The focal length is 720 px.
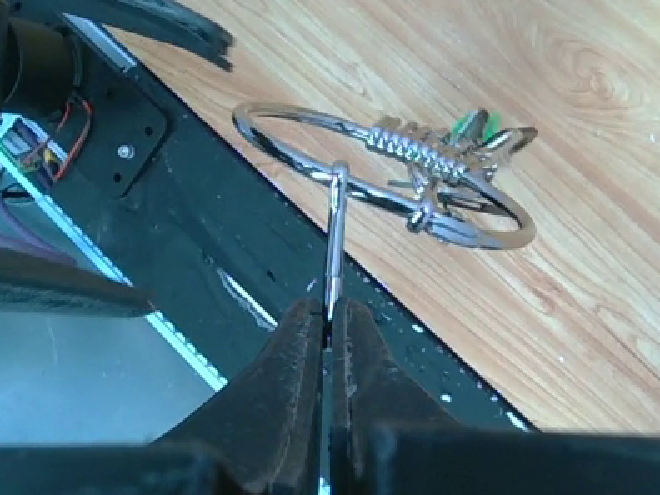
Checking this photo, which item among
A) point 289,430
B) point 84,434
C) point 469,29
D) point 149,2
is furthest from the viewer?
point 84,434

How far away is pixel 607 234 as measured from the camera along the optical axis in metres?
0.387

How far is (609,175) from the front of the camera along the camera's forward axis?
0.383 meters

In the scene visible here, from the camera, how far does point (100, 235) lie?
19.59 inches

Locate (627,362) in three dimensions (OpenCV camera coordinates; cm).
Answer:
(16.2, 6.2, 39.1)

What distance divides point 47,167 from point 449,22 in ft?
0.987

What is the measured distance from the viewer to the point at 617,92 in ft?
1.237

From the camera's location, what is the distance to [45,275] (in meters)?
0.151

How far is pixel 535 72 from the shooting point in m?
0.390

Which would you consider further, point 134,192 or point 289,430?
point 134,192

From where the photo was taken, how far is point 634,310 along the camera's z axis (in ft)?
1.269

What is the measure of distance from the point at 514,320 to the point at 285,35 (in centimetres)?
21.9

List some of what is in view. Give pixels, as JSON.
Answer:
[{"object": "green-headed key", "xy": [472, 129]}, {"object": "thin metal stem", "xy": [332, 232]}, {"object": "keyring", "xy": [409, 145]}]

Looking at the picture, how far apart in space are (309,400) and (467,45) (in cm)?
34.8

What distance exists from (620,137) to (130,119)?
30.4 centimetres

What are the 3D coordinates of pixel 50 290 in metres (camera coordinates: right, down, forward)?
(-0.058, 0.009, 0.148)

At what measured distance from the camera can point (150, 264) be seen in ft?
1.593

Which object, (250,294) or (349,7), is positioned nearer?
(349,7)
